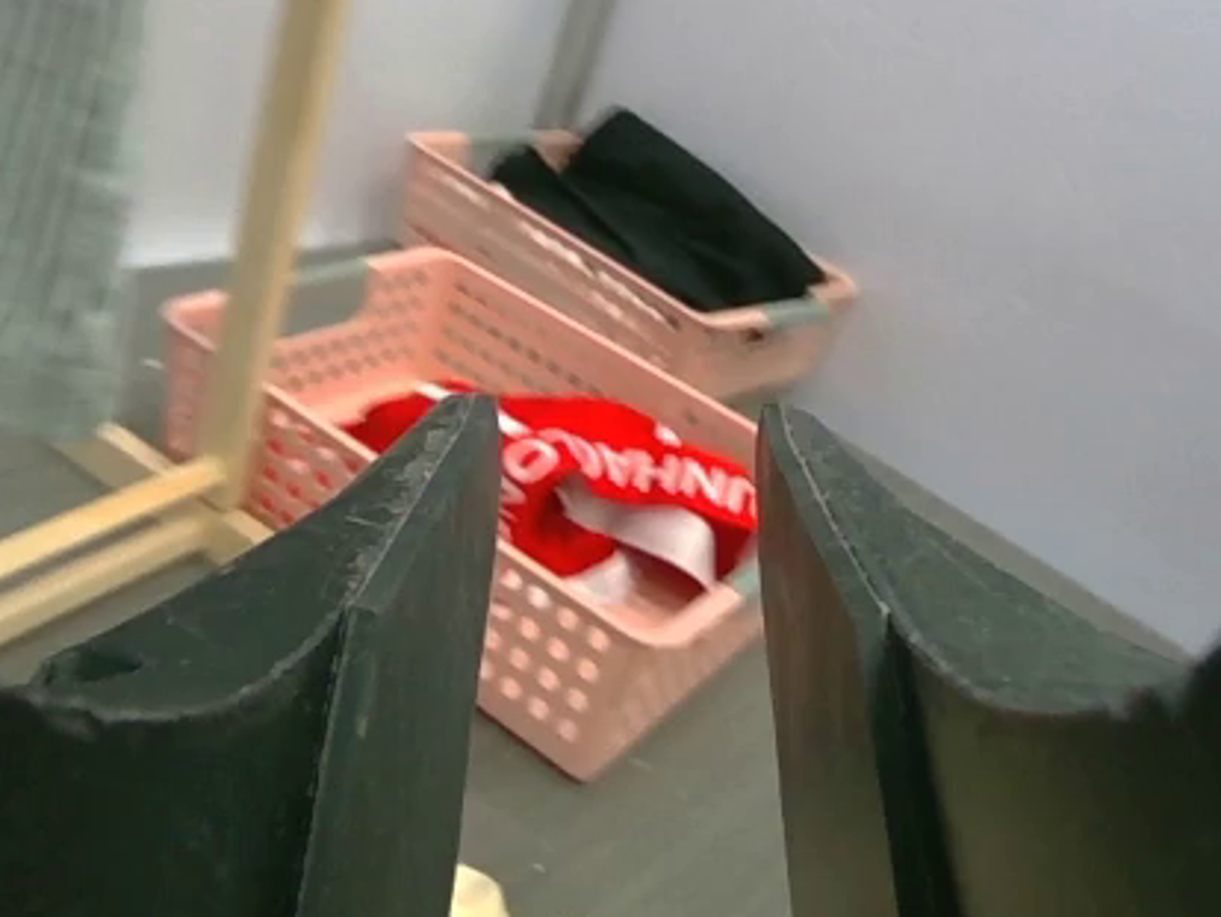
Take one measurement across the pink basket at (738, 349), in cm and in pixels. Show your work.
Actual size ≈ 32.9 cm
Edge pixels: (405, 200), (828, 349)
Apparent size = √((828 - 405)² + (349 - 200)²) = 448 px
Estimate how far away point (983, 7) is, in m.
0.874
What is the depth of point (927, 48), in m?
0.902
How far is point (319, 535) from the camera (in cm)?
9.9
